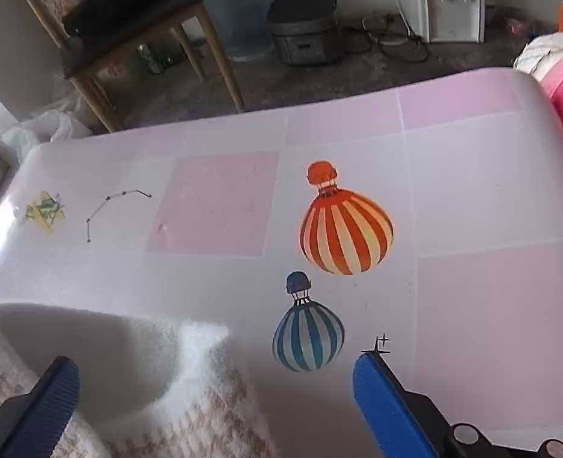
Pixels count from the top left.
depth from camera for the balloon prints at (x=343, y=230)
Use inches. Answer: 9.5 inches
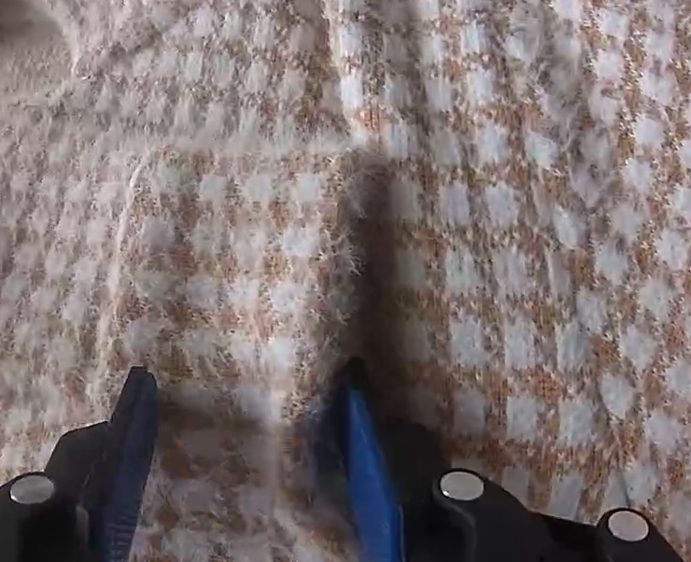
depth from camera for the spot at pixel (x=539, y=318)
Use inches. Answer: 4.7 inches
